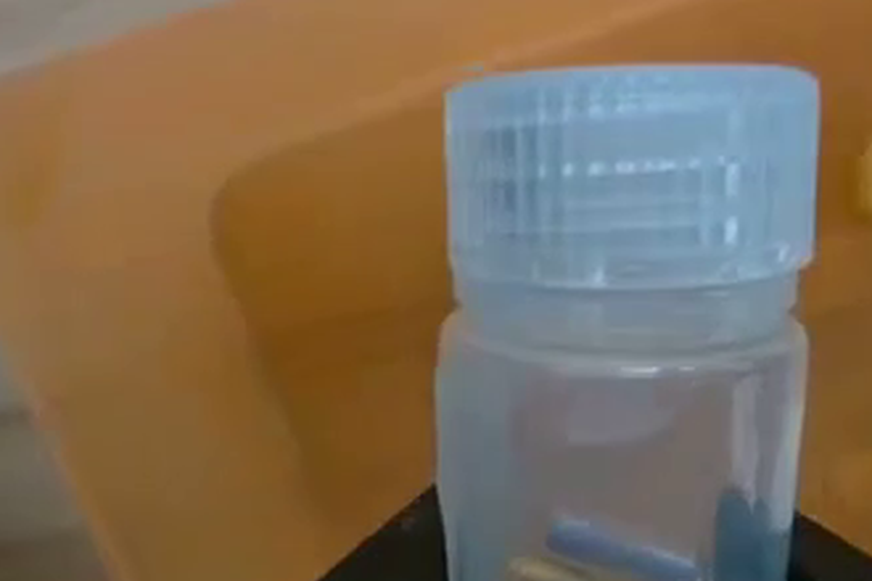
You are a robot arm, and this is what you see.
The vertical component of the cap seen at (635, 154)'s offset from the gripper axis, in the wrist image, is 5 cm up.
